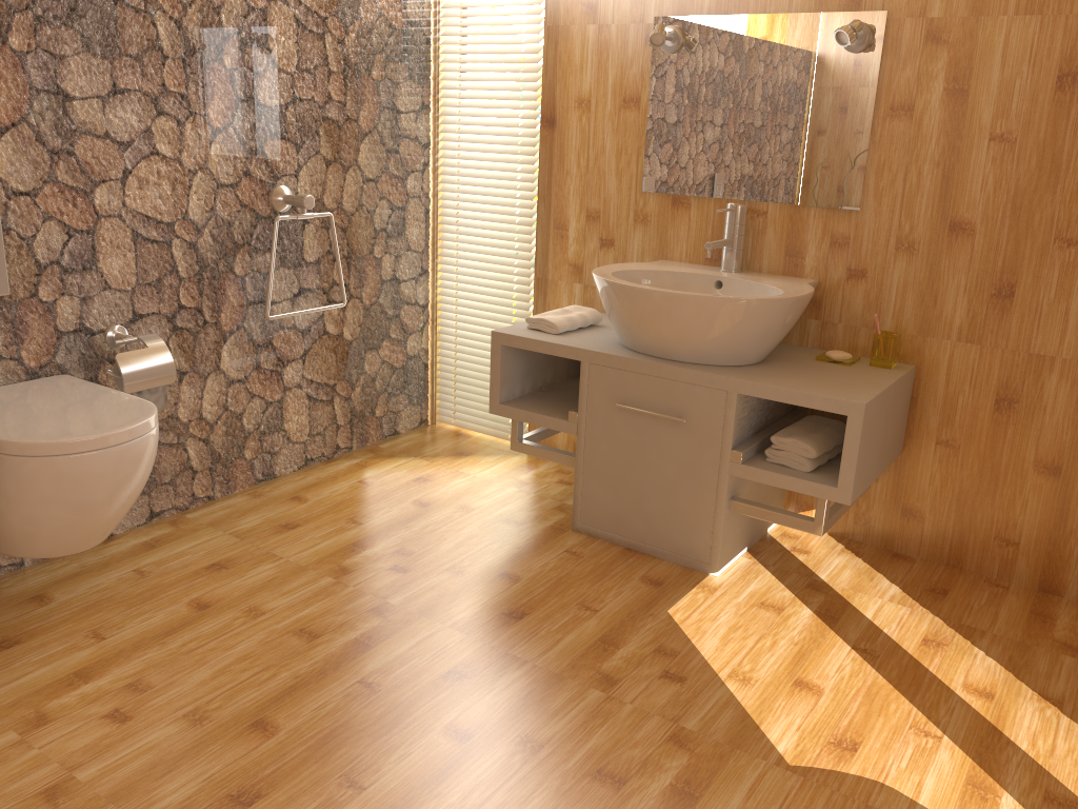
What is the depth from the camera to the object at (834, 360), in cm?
267.2
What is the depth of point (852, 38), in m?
2.45
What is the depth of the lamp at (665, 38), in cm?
279.2
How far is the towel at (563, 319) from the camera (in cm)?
294.5
